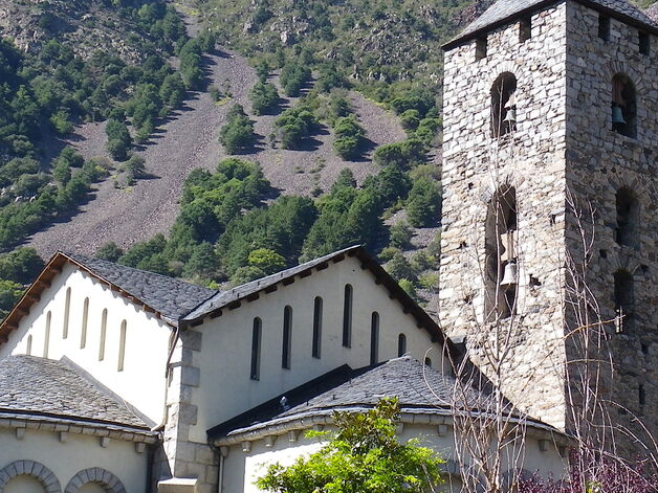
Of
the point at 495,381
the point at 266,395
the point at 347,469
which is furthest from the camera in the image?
the point at 266,395

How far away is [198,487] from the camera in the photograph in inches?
1014

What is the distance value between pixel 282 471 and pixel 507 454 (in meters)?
5.81

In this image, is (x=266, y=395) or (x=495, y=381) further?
(x=266, y=395)

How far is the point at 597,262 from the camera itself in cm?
2847

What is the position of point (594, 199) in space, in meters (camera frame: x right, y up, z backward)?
(5.90, 1.05, -28.66)

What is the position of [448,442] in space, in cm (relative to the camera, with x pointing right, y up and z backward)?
(221, -360, -2369)

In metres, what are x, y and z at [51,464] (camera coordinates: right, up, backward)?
(-5.37, -4.23, -25.18)

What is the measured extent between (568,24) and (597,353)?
303 inches

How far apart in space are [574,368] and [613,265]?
307 centimetres

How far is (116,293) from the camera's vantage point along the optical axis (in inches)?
1135

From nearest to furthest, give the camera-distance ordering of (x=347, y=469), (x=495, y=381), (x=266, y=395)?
(x=495, y=381) < (x=347, y=469) < (x=266, y=395)

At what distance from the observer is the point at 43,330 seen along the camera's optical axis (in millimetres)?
30899

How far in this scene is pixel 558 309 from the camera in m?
27.1

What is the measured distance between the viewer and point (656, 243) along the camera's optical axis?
1169 inches

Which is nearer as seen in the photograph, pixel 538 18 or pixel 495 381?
pixel 495 381

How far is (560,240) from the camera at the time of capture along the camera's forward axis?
27.9 metres

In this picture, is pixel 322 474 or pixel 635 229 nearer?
pixel 322 474

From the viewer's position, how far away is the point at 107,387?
1115 inches

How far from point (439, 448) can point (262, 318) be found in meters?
5.80

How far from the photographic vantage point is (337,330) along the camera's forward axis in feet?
94.7

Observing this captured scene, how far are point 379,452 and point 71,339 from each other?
13312 millimetres

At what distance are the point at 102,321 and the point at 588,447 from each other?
19.2m
